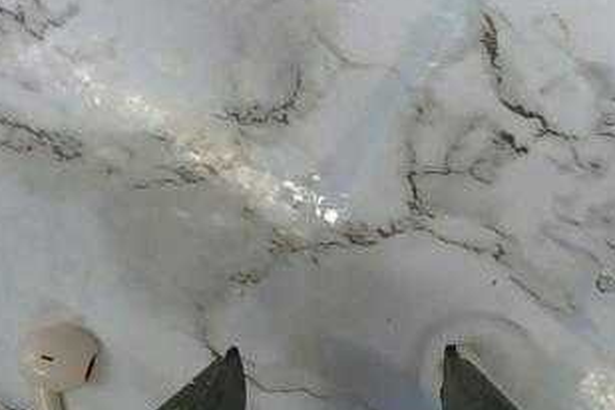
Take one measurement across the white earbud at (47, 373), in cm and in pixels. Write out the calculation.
Actual span ≈ 1.5 cm
Edge pixels: (18, 358), (75, 387)
Apparent span = √((75 − 18)² + (387 − 358)²) = 64 px
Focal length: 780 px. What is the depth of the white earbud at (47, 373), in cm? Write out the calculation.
Depth = focal length × actual span ÷ apparent span = 780 × 1.5 ÷ 64 = 18.3 cm
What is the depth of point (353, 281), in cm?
17.9
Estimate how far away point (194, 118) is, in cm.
17.3
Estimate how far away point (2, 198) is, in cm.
18.6
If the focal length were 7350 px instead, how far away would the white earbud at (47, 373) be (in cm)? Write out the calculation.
Depth = focal length × actual span ÷ apparent span = 7350 × 1.5 ÷ 64 = 172.3 cm
